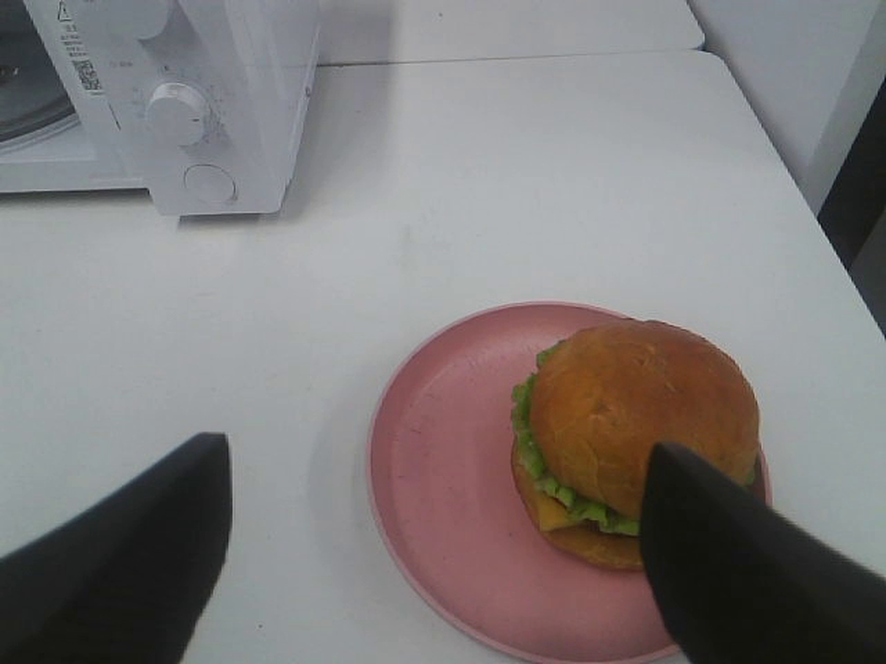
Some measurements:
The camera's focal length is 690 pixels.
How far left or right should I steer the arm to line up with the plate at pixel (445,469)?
Centering the tool tip on the plate at pixel (445,469) calls for a sideways translation of 0.005 meters right.
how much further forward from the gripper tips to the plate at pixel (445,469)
For the fingertips to be even with the plate at pixel (445,469), the arm must advance 0.218 meters.
